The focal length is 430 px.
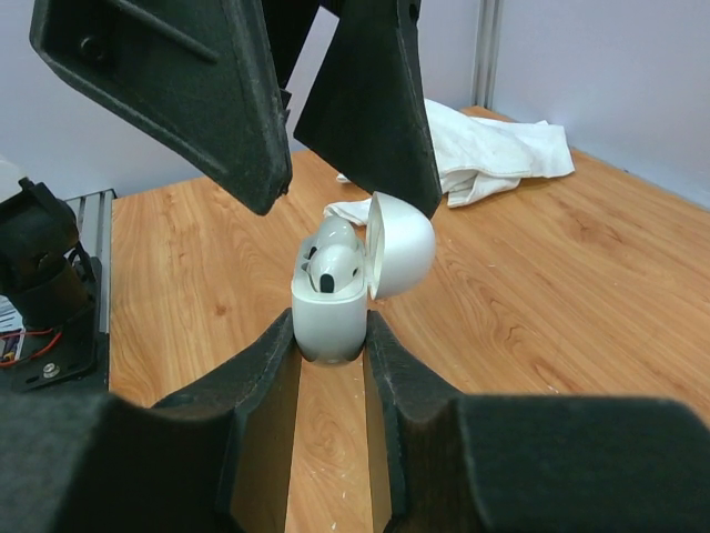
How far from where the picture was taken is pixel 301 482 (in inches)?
12.40

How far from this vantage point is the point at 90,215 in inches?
25.55

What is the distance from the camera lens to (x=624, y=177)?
613mm

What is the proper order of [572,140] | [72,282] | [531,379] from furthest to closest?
[572,140] > [72,282] > [531,379]

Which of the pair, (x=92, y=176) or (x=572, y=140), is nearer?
(x=92, y=176)

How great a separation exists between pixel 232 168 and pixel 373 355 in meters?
0.054

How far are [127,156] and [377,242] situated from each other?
2.325ft

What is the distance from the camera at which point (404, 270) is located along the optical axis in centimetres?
10.8

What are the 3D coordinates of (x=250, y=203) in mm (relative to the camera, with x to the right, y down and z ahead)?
(-22, -13, 94)

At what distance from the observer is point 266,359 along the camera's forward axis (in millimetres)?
99

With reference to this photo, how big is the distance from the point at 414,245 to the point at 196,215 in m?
0.573

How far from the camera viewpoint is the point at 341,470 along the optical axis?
1.050ft

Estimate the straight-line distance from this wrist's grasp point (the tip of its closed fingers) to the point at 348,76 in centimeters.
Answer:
9.1

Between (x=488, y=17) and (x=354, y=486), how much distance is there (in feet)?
2.711

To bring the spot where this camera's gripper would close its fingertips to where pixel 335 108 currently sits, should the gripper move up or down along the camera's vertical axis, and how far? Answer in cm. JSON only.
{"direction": "up", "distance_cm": 8.0}

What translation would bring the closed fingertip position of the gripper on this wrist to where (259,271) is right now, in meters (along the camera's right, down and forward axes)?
(-0.104, -0.010, 0.364)

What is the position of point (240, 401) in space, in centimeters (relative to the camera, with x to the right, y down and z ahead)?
(-1.9, 2.4, 7.4)

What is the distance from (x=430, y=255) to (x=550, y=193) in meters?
0.552

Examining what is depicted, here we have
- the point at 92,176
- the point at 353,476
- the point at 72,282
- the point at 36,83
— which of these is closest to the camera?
the point at 353,476

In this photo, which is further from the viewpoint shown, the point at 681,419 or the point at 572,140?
the point at 572,140

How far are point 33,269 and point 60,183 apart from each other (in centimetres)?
35.6

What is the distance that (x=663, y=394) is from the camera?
0.345 meters

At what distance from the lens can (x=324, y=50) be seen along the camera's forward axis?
2.380 feet

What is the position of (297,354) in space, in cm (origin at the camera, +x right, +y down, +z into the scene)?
(-1.6, 2.7, 12.9)

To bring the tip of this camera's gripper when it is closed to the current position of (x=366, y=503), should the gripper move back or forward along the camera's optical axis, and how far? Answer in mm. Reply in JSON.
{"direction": "forward", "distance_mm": 151}

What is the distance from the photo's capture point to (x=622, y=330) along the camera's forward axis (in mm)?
400
